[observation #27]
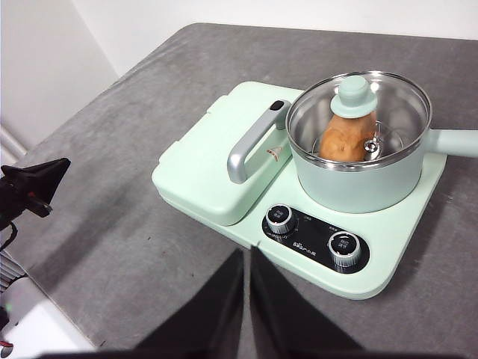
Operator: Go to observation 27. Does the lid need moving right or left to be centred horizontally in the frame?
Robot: left
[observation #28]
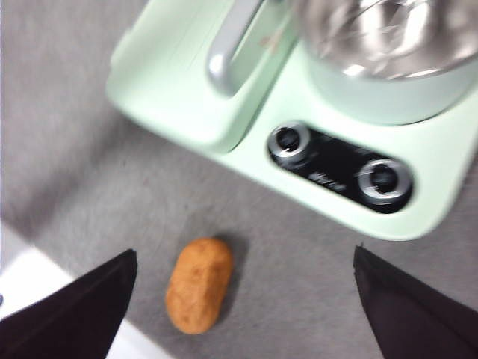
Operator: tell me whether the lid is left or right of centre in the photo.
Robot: right
